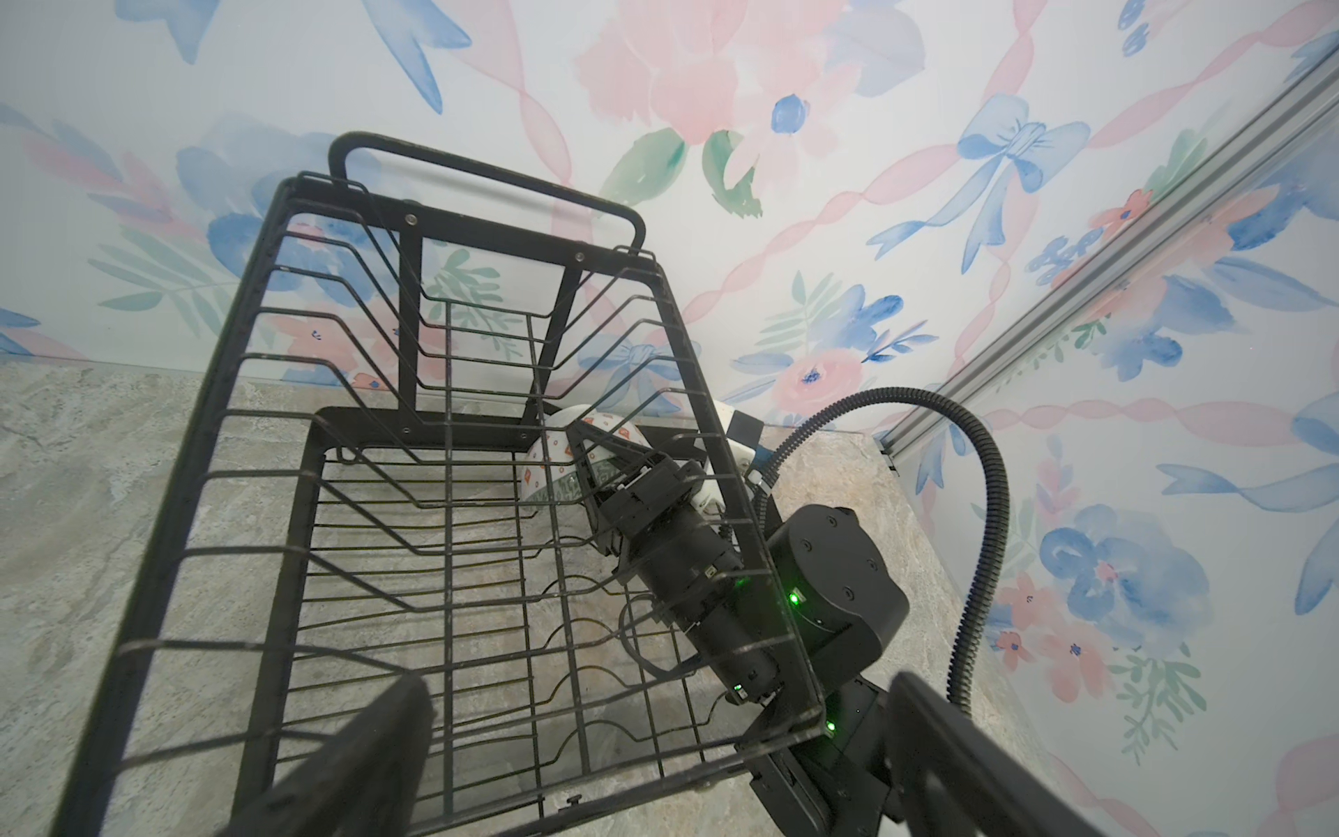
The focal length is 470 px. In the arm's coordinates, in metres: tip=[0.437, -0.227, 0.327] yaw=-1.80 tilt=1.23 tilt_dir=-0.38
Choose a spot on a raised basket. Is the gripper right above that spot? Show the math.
Raised basket: pixel (290, 434)
Where the gripper would land: (468, 830)
Offset right in the picture: about -0.211 m
Offset up in the picture: about 0.244 m
Picture right, in the arm's axes = (cos(yaw), sin(yaw)) = (cos(-1.80), sin(-1.80)) = (-0.227, -0.974)
Picture up, in the arm's axes = (-sin(yaw), cos(yaw)) = (0.974, -0.227)
Move = offset right * picture right + offset up * picture up = -0.211 * (-0.227, -0.974) + 0.244 * (0.974, -0.227) = (0.286, 0.150) m
Target = tip + move = (0.437, -0.227) + (0.286, 0.150) = (0.723, -0.077) m
Distance to move = sqrt(0.286^2 + 0.150^2) = 0.323 m
Lined up (within 0.02 m)? 0.323 >= 0.02, so no
